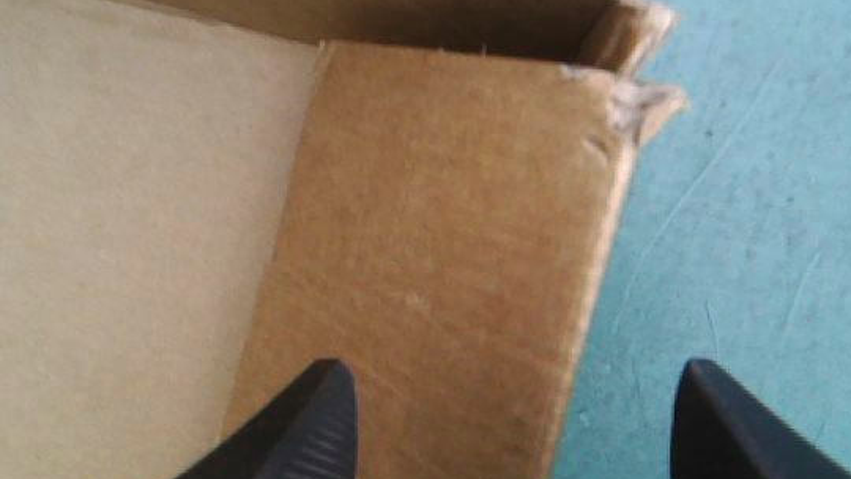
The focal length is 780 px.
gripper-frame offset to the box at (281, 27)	left: 6.1cm, then up: 4.5cm, then forward: 11.0cm
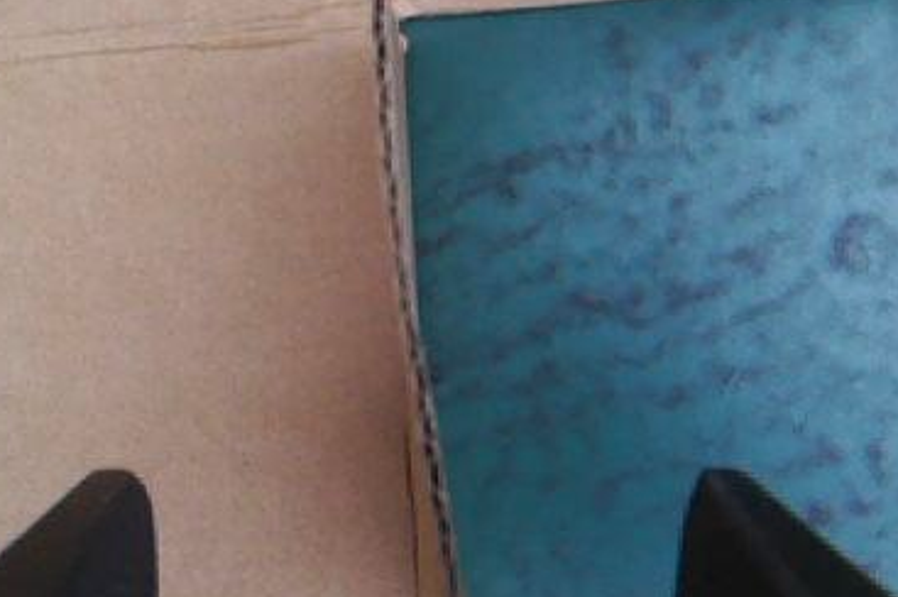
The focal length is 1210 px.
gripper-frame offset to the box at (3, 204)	left: 7.0cm, then up: 0.5cm, then forward: 9.5cm
